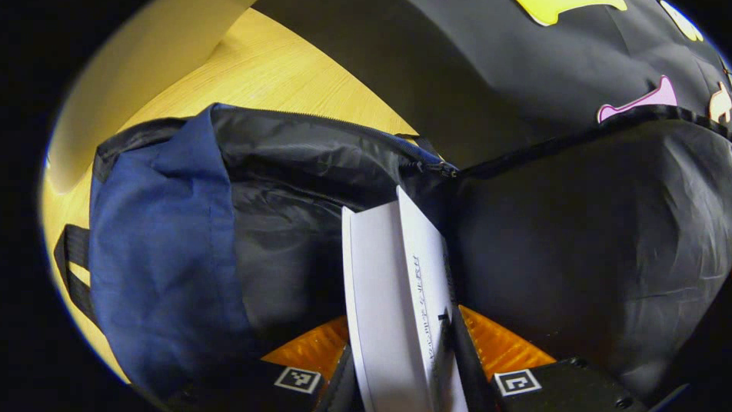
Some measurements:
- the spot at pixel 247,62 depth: 22.1 centimetres
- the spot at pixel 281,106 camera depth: 24.8 centimetres
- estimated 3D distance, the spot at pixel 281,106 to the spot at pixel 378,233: 22.2 centimetres
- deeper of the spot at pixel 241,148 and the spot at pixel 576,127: The spot at pixel 576,127
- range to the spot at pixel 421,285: 10.5 centimetres
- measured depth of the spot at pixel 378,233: 11.6 centimetres
